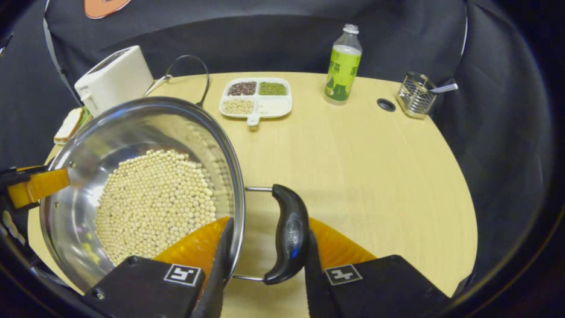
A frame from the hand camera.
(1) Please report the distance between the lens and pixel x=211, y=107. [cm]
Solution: 41.2
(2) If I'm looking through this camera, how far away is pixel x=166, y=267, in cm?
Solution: 6.1
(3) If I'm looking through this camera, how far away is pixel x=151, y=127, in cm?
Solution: 18.0
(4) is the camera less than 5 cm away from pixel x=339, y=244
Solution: no
